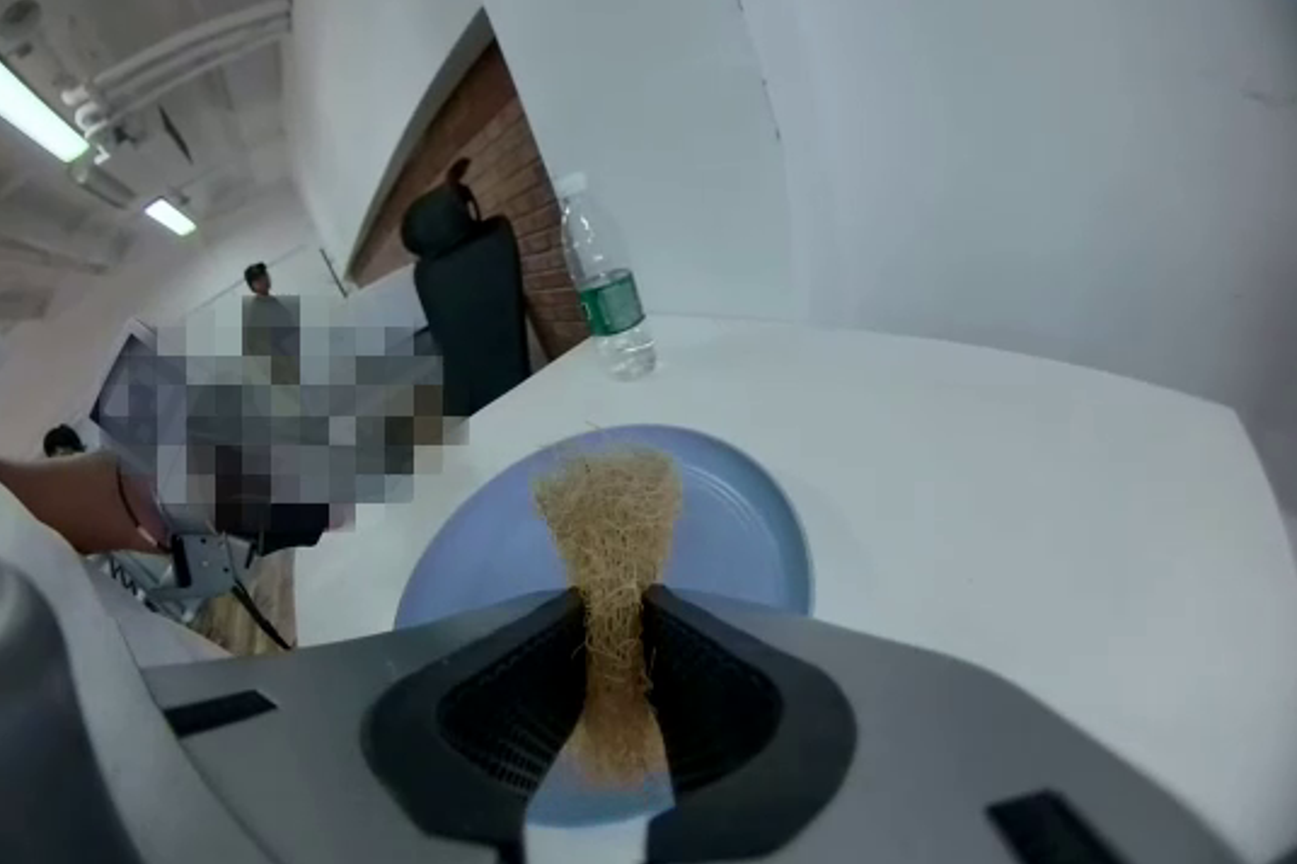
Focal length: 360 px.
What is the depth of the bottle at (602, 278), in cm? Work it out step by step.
True span ≈ 22.6 cm
Edge pixels: (566, 175), (637, 376)
Span in the image = sqrt((637 - 566)^2 + (376 - 175)^2) = 213 px
Depth = focal length * true span / span in the image = 360 * 22.6 / 213 = 38.2 cm
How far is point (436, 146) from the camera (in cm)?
110.3
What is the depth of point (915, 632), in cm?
13.1
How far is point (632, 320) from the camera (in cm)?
38.7
